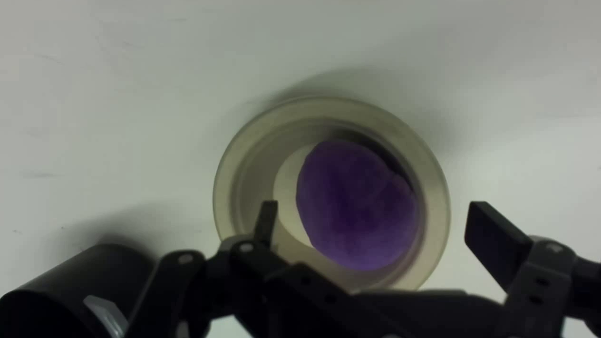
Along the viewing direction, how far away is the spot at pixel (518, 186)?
9 in.
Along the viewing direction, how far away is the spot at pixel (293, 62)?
10 in.
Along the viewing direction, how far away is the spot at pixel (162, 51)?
10 in.
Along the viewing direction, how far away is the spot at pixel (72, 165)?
12 in.
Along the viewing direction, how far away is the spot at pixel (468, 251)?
10 in.
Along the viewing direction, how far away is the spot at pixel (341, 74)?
9 in.
